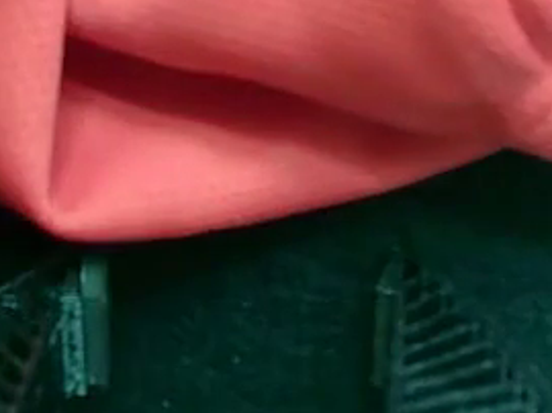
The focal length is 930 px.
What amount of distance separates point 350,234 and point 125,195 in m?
0.033

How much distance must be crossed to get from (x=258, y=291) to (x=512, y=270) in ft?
0.107

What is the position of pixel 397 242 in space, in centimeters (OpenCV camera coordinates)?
(1.5, 0.4, 12.2)

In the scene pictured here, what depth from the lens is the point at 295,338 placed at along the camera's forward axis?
12.8 centimetres

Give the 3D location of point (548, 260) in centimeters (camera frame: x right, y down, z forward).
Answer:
(3.4, 0.7, 12.4)

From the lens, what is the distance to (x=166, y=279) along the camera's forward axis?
0.128 meters

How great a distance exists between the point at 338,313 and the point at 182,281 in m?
0.021

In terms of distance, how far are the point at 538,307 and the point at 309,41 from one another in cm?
4.9

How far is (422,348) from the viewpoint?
0.106 m

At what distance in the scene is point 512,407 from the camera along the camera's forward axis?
0.099 meters

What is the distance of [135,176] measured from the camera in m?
0.106

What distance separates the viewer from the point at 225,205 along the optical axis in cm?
10.8

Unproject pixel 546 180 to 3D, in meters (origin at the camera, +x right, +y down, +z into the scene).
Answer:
(0.034, -0.003, 0.123)

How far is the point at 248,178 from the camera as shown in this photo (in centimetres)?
10.8

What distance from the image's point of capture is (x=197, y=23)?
98 mm

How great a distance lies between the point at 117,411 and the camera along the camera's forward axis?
0.430 ft
